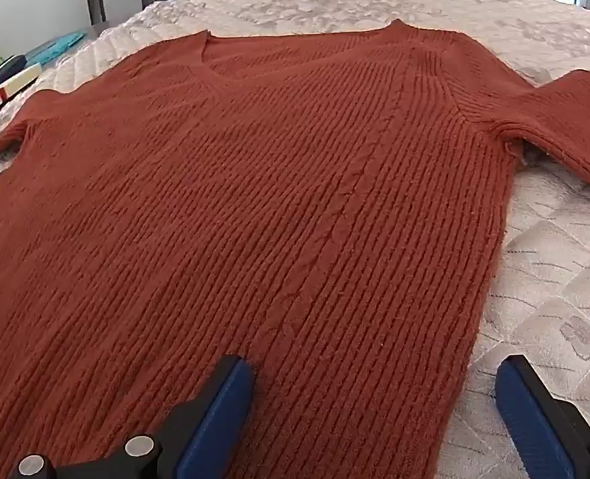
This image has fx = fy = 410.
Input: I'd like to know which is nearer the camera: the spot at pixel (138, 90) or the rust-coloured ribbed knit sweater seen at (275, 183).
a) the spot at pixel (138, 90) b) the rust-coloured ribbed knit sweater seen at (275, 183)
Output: b
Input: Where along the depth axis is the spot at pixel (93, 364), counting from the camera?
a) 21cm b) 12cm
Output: b
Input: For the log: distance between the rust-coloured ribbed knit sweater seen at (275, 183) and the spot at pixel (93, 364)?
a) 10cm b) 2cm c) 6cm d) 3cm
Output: a
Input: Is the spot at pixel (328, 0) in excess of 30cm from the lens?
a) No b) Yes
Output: b
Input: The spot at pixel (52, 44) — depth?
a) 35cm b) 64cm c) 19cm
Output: b
